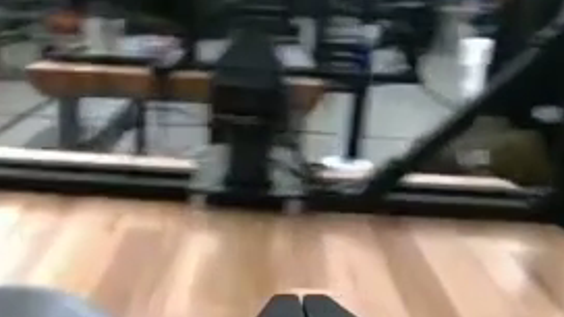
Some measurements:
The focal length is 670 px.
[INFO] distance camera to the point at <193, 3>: 376 millimetres
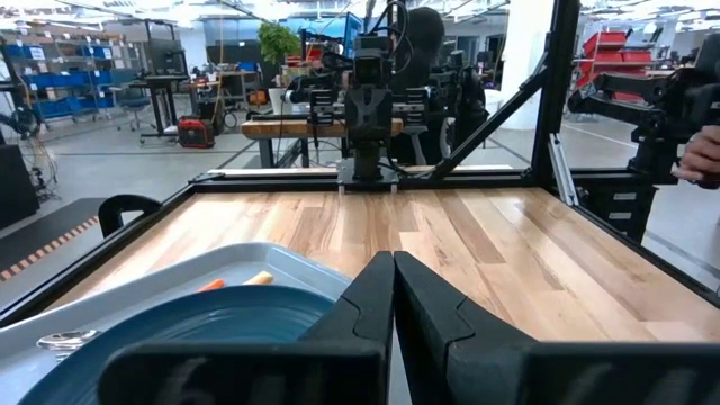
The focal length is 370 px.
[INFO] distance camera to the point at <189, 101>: 5383 millimetres
